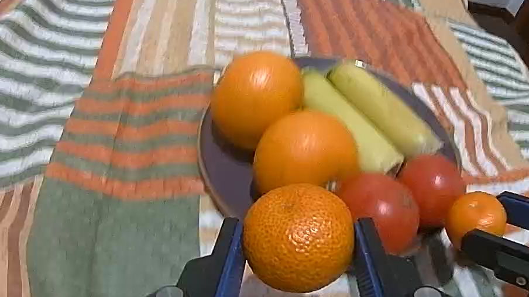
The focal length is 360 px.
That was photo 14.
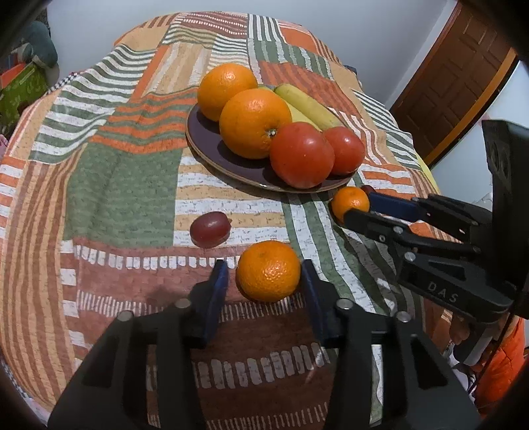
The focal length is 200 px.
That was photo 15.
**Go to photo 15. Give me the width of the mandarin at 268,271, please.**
3.7 centimeters

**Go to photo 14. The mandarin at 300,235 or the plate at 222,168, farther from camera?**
the plate

